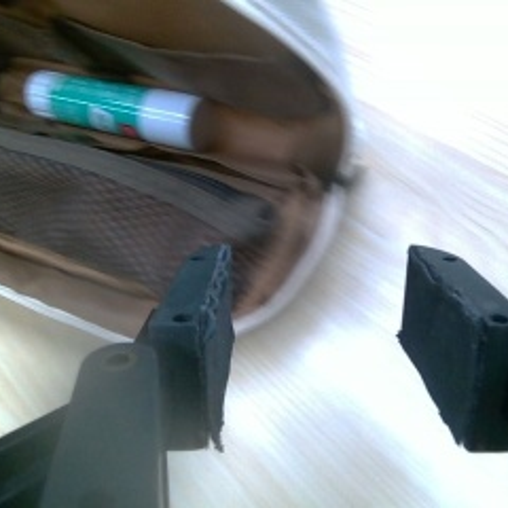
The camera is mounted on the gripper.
will need to grip the glue stick, how wide is it
Use a full sentence. Width-wise, the glue stick comes in at 23 millimetres.
Camera-to-glue stick range? Use a full sentence. The z-distance from the camera to the glue stick is 206 millimetres.
